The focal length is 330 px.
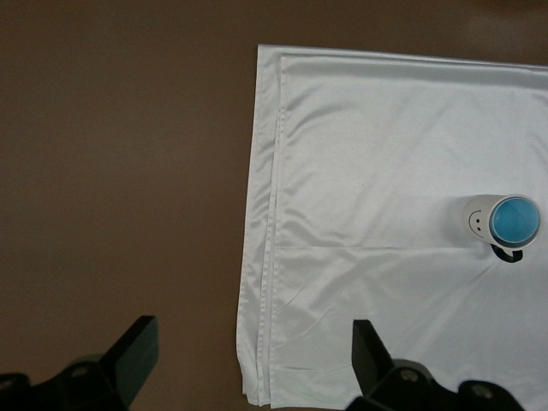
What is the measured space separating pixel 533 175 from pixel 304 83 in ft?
1.54

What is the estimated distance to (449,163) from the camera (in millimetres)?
626

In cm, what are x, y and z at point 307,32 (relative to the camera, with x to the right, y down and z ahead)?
(5.7, -32.3, 60.5)

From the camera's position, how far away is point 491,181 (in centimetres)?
62.9

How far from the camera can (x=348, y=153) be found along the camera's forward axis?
0.62 meters

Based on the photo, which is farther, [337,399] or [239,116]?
[337,399]

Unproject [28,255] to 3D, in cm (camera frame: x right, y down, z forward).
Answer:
(-48.4, 9.0, 64.1)

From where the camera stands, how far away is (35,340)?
0.66 meters

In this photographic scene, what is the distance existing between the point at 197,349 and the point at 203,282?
138 millimetres

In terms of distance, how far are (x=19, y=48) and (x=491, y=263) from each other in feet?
3.22

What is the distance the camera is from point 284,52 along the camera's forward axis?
608mm

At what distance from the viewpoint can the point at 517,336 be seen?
655 millimetres

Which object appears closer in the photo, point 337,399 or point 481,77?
point 481,77

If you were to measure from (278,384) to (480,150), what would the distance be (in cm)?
60.2

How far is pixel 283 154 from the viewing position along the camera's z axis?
0.62 meters

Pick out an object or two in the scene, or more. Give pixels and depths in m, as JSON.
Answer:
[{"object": "cup", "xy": [516, 220], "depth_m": 0.554}, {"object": "cloth", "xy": [368, 154], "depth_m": 0.625}, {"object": "mug", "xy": [475, 218], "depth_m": 0.594}]

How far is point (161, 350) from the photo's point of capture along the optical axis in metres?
0.66
